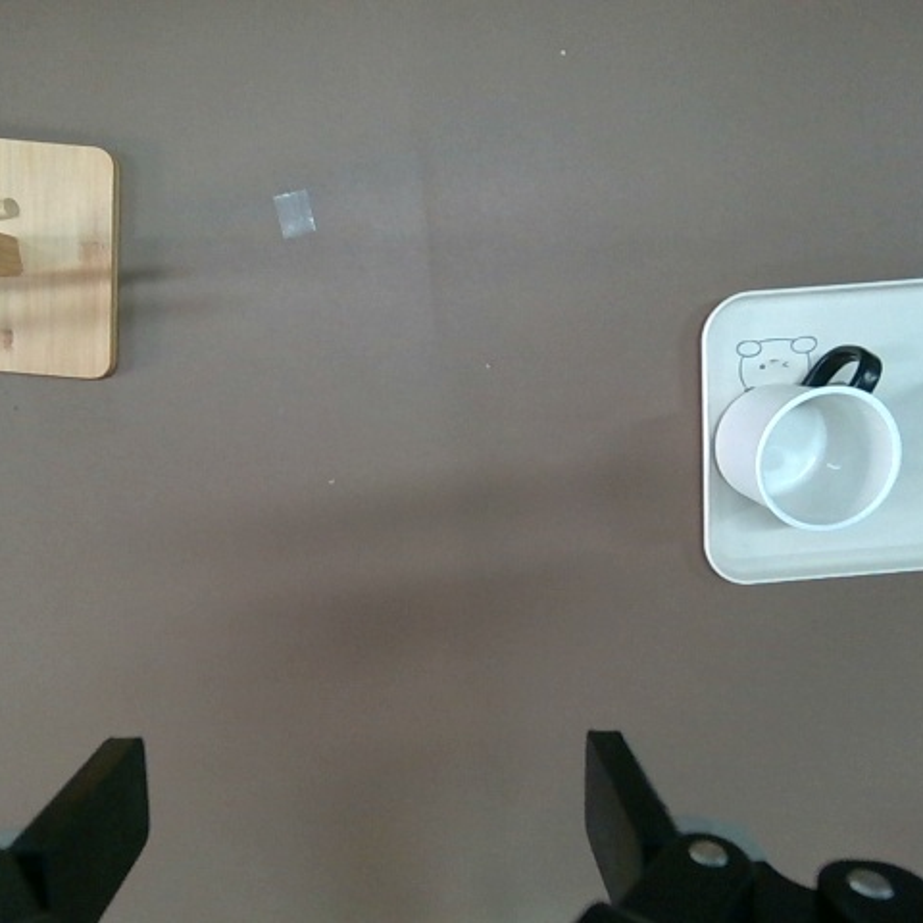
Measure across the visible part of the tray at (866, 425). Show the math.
Real size ≈ 22.0 cm
Edge pixels: (856, 285), (877, 571)
Apparent size = √((877 - 856)² + (571 - 285)²) = 287 px
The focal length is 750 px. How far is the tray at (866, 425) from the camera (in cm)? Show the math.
Distance = focal length · real size / apparent size = 750 · 22.0 / 287 = 57.5 cm
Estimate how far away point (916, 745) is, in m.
0.603
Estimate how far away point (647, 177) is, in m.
0.527
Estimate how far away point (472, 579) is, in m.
0.575
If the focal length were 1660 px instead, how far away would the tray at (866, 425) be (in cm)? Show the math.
Distance = focal length · real size / apparent size = 1660 · 22.0 / 287 = 127.2 cm
